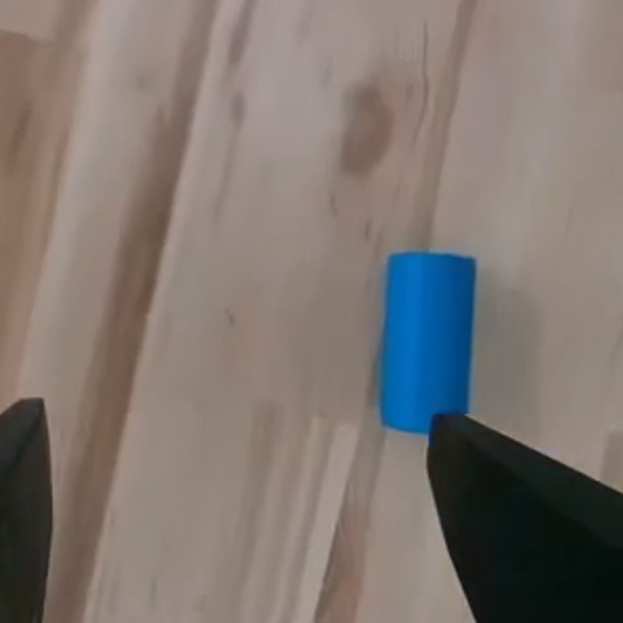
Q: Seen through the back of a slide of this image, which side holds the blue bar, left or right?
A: Left.
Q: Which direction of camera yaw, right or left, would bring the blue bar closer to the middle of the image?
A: Right.
